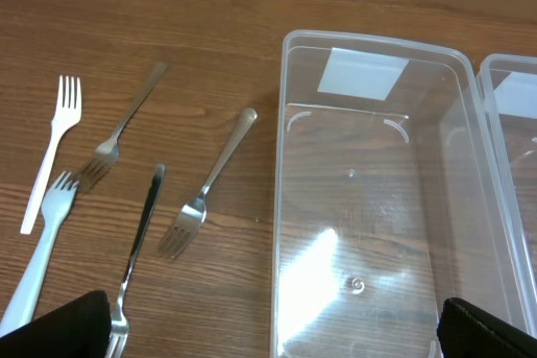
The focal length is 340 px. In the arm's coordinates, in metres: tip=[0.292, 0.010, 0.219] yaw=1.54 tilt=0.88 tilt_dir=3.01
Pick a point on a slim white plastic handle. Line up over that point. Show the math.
Slim white plastic handle: at (38, 193)
Going straight down, the gripper lands at: (242, 327)
Error right in the image ≈ -0.205 m
Error up in the image ≈ 0.117 m
Image right, in the arm's axes = (cos(yaw), sin(yaw)) = (cos(1.54), sin(1.54)) = (0.031, 1.000)
Image up, in the arm's axes = (-sin(yaw), cos(yaw)) = (-1.000, 0.031)
Move = error right · image right + error up · image up = -0.205 · (0.031, 1.000) + 0.117 · (-1.000, 0.031) = (-0.123, -0.201) m
New position = tip + move = (0.292, 0.010) + (-0.123, -0.201) = (0.169, -0.191) m
Distance to move = √((-0.123)² + (-0.201)²) = 0.236 m
Lined up before the move (within 0.02 m)? 0.236 ≥ 0.02, so no
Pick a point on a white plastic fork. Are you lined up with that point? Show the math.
White plastic fork: at (70, 100)
Going straight down, the gripper lands at: (242, 327)
Error right in the image ≈ -0.202 m
Error up in the image ≈ 0.227 m
Image right, in the arm's axes = (cos(yaw), sin(yaw)) = (cos(1.54), sin(1.54)) = (0.031, 1.000)
Image up, in the arm's axes = (-sin(yaw), cos(yaw)) = (-1.000, 0.031)
Move = error right · image right + error up · image up = -0.202 · (0.031, 1.000) + 0.227 · (-1.000, 0.031) = (-0.233, -0.195) m
New position = tip + move = (0.292, 0.010) + (-0.233, -0.195) = (0.059, -0.185) m
Distance to move = √((-0.233)² + (-0.195)²) = 0.304 m
Lined up (within 0.02 m)? 0.304 ≥ 0.02, so no
